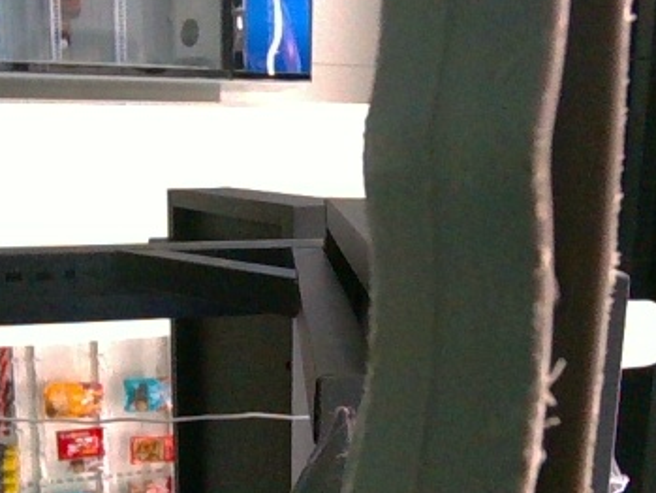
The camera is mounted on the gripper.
[request] Which is further off, point (x=376, y=236) or point (x=85, y=273)? Reply in plain English.
[reply] It would be point (x=85, y=273).
[request] I want to know how far point (x=89, y=264) is from point (x=51, y=258). A rough figure will do. Reply in plain English.
[reply] I'd say 32 millimeters.
[request] More than 30 millimeters between the camera and point (x=365, y=420)? Yes or no?
[reply] yes
[request] Quick sanity check: point (x=89, y=264) more than 1000 millimeters out from the camera? Yes or no?
[reply] no
